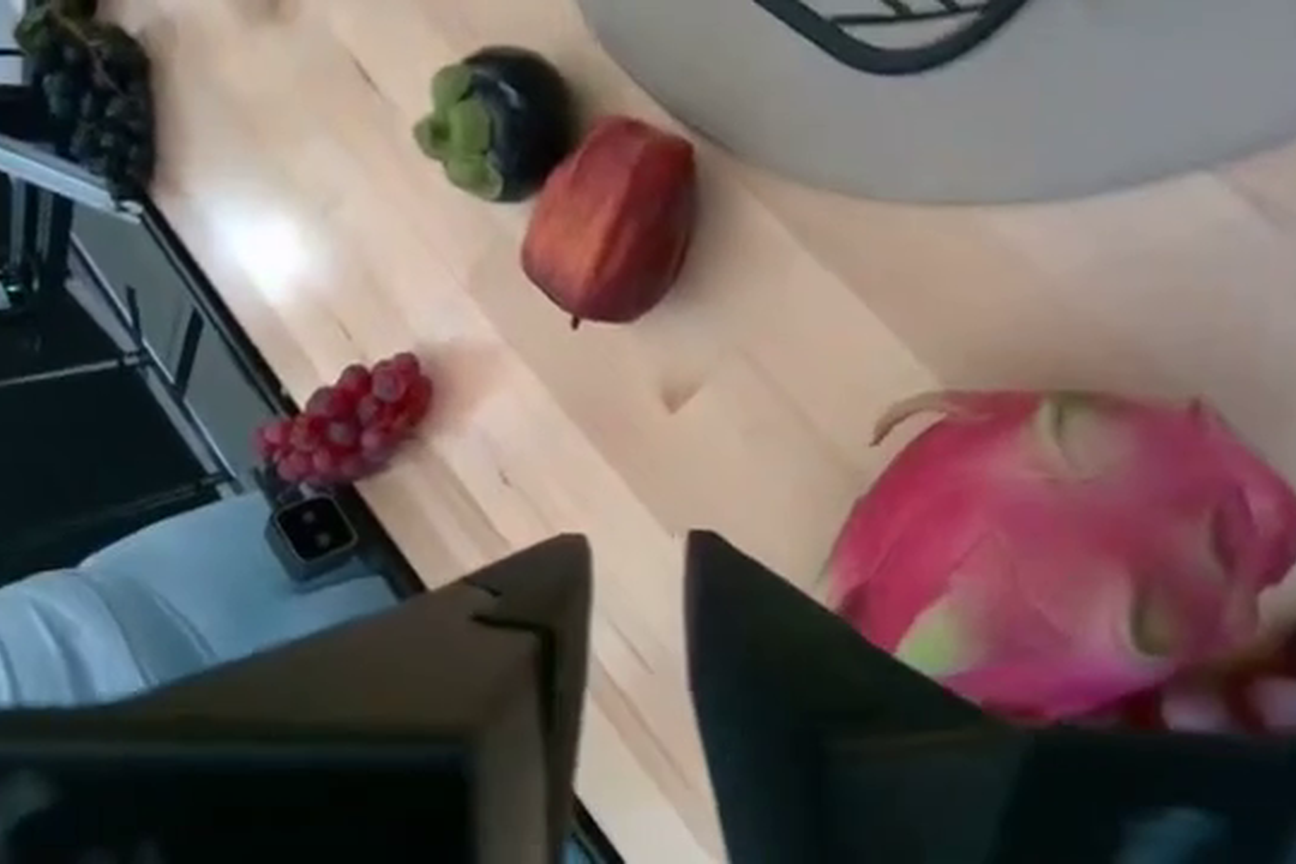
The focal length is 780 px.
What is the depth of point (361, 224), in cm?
45.9
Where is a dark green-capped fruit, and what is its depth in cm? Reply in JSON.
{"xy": [498, 128], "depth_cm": 30.9}
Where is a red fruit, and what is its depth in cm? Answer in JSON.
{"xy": [615, 214], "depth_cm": 27.8}
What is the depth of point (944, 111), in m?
0.25
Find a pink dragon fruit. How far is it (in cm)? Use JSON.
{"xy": [1074, 531], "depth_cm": 18.2}
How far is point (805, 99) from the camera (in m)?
0.27
